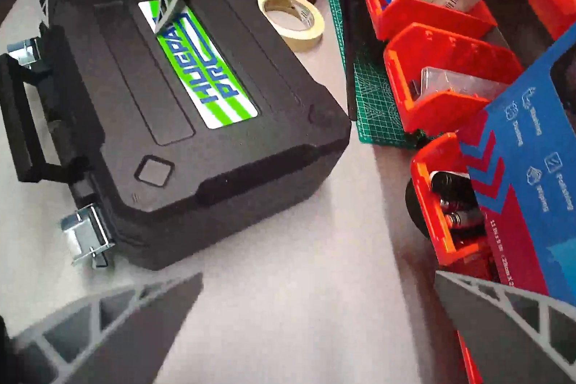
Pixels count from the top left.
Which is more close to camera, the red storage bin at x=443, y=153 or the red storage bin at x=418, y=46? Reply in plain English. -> The red storage bin at x=443, y=153, by the look of it.
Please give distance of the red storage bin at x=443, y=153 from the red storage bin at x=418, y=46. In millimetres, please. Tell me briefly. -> Straight line: 143 millimetres.
